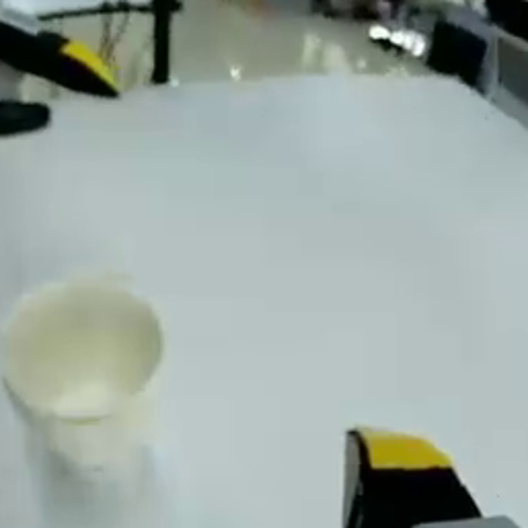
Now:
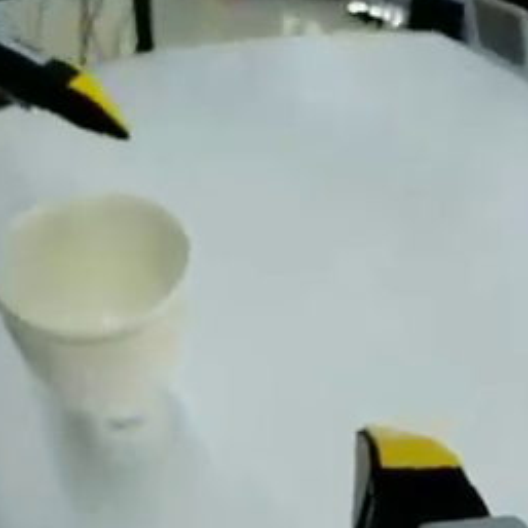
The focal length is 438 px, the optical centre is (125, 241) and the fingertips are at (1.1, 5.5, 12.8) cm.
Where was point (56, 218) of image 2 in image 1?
[53, 301]
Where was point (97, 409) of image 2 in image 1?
[75, 454]
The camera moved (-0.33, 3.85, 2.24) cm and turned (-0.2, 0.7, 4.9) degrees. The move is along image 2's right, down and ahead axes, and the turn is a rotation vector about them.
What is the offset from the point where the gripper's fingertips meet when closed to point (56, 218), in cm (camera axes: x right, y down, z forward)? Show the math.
Same point in image 1: (53, 301)
Lens distortion: small
With the camera's turn undone = (53, 301) rotated by (0.2, -0.7, -4.9) degrees = (53, 306)
Disparity in y = 306 − 218 = 88 px
Pixels from centre = 306 − 241 = 65 px
Depth = (focal length × move down − pixels from centre × move ahead) / disparity = (438 × 3.85 − 65 × 2.24) / 88 = (1686.3 − 145.6) / 88 = 1540.7 / 88 = 17.5 cm
Right of the camera = (x − centre x) × depth / focal length = (56 − 125) × 17.5 / 438 = -2.8 cm
Down from the camera = (y − centre y) × depth / focal length = (218 − 241) × 17.5 / 438 = -0.9 cm
From the fingertips = (right, down, depth) − fingertips = (-2.8, -0.9, 17.5) − (1.1, 5.5, 12.8) = (-3.9, -6.4, 4.7) cm
Would closing now pinch that exact spot? no
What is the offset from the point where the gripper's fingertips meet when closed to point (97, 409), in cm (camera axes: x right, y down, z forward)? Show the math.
Same point in image 1: (75, 454)
Lens distortion: too large to triangulate
Depth by eye ≈ 16.5 cm
Right of the camera ≈ -1.1 cm
Down from the camera ≈ 6.7 cm
From the fingertips = (right, down, depth) − fingertips = (-1.1, 6.7, 16.5) − (1.1, 5.5, 12.8) = (-2.2, 1.2, 3.7) cm
Would closing now pinch that exact spot? no
